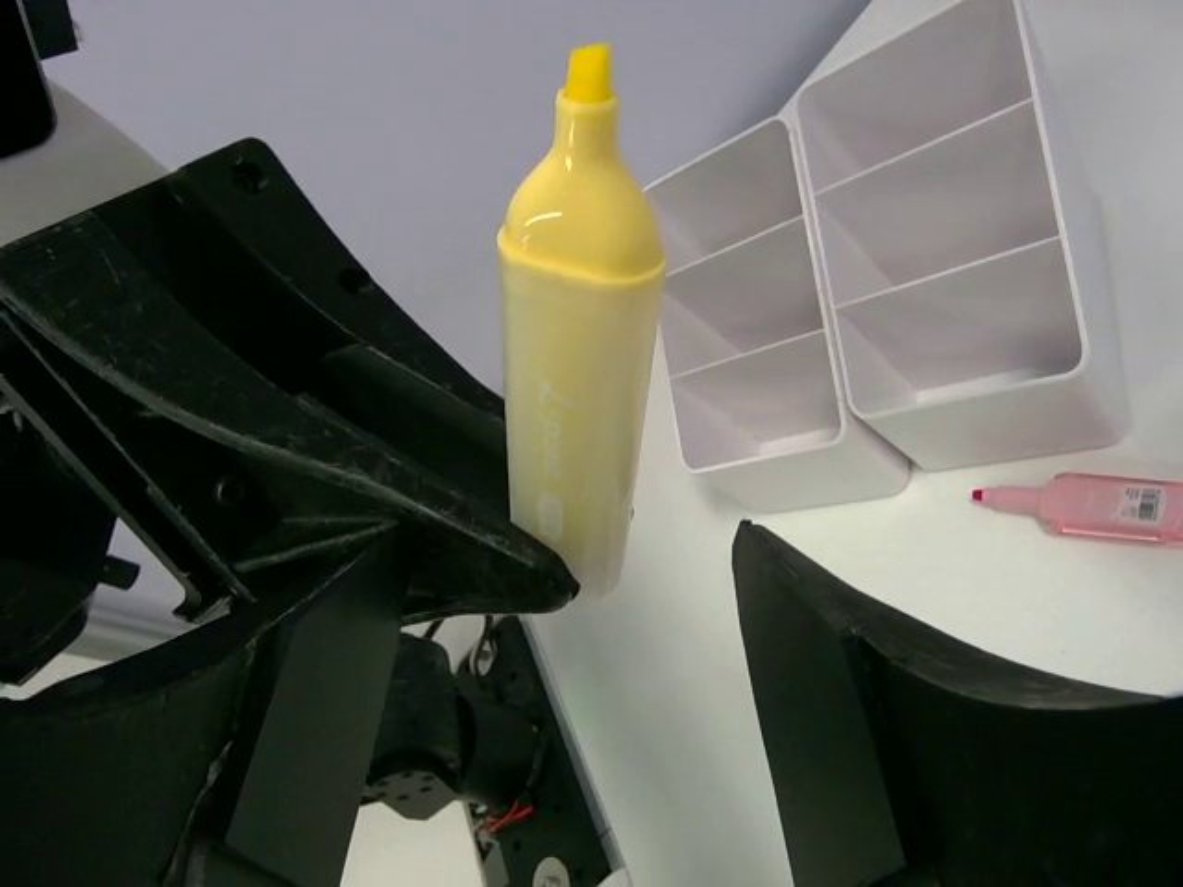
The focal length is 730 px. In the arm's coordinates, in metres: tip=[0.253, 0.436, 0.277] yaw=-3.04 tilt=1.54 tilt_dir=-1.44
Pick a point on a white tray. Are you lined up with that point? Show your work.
White tray: at (769, 433)
Spot straight below the gripper: (569, 543)
Error right in the image ~ -0.055 m (measured in the arm's xy plane; from this camera angle, the point appears right of the landing spot)
Error up in the image ~ 0.187 m
Image right, in the arm's axes = (cos(yaw), sin(yaw)) = (cos(-3.04), sin(-3.04)) = (-0.995, -0.101)
Image up, in the arm's axes = (-sin(yaw), cos(yaw)) = (0.101, -0.995)
Move = error right * image right + error up * image up = -0.055 * (-0.995, -0.101) + 0.187 * (0.101, -0.995) = (0.074, -0.181) m
Target = tip + move = (0.253, 0.436) + (0.074, -0.181) = (0.327, 0.255) m
Distance to move = sqrt(0.074**2 + (-0.181)**2) = 0.196 m
Lined up (within 0.02 m)? 0.196 >= 0.02, so no
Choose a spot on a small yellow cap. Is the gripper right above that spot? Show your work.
Small yellow cap: at (588, 72)
Spot straight below the gripper: (569, 543)
Error right in the image ~ 0.065 m
Error up in the image ~ 0.008 m
Image right, in the arm's axes = (cos(yaw), sin(yaw)) = (cos(-3.04), sin(-3.04)) = (-0.995, -0.101)
Image up, in the arm's axes = (-sin(yaw), cos(yaw)) = (0.101, -0.995)
Move = error right * image right + error up * image up = 0.065 * (-0.995, -0.101) + 0.008 * (0.101, -0.995) = (-0.064, -0.015) m
Target = tip + move = (0.253, 0.436) + (-0.064, -0.015) = (0.189, 0.421) m
Distance to move = sqrt((-0.064)**2 + (-0.015)**2) = 0.066 m
Lined up (within 0.02 m)? 0.066 >= 0.02, so no
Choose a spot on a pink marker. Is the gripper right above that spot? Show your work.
Pink marker: at (1102, 507)
Spot straight below the gripper: (569, 543)
Error right in the image ~ 0.076 m
Error up in the image ~ 0.083 m
Image right, in the arm's axes = (cos(yaw), sin(yaw)) = (cos(-3.04), sin(-3.04)) = (-0.995, -0.101)
Image up, in the arm's axes = (-sin(yaw), cos(yaw)) = (0.101, -0.995)
Move = error right * image right + error up * image up = 0.076 * (-0.995, -0.101) + 0.083 * (0.101, -0.995) = (-0.067, -0.090) m
Target = tip + move = (0.253, 0.436) + (-0.067, -0.090) = (0.186, 0.346) m
Distance to move = sqrt((-0.067)**2 + (-0.090)**2) = 0.112 m
Lined up (within 0.02 m)? 0.112 >= 0.02, so no
